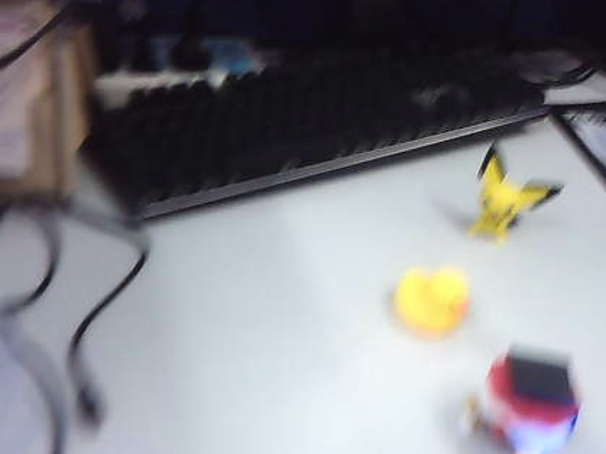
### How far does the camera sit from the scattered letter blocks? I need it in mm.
This photo doesn't show any scattered letter blocks.

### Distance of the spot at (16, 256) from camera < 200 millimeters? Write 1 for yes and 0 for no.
0

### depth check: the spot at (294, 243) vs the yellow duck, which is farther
In terms of distance to the camera, between the spot at (294, 243) and the yellow duck the larger belongs to the spot at (294, 243).

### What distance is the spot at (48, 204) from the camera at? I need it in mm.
In camera coordinates, the spot at (48, 204) has a depth of 507 millimeters.

